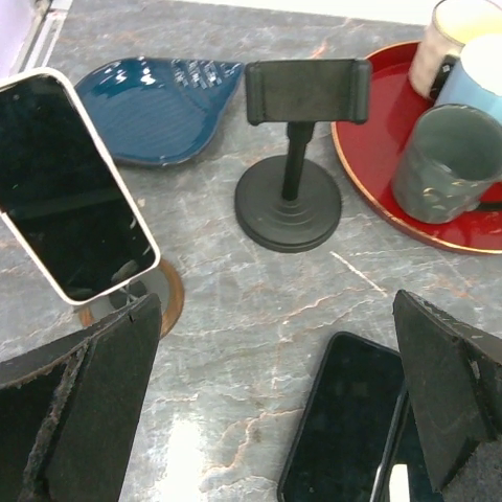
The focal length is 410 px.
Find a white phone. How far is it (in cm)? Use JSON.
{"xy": [47, 188], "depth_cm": 26.1}
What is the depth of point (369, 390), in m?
0.349
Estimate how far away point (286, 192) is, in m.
0.402
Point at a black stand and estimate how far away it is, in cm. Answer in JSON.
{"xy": [292, 157], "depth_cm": 34.6}
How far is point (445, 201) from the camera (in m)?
0.385
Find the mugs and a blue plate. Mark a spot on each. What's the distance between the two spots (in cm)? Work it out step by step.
Mugs: at (459, 161), depth ≈ 42.2 cm
Blue plate: at (156, 94), depth ≈ 46.4 cm
Offset in the image plane ≈ 33.8 cm
Depth offset = 46.4 − 42.2 = 4.2 cm
Straight-line distance = √(offset in the image plane² + depth offset²) = √(33.8² + 4.2²) = 34.1 cm
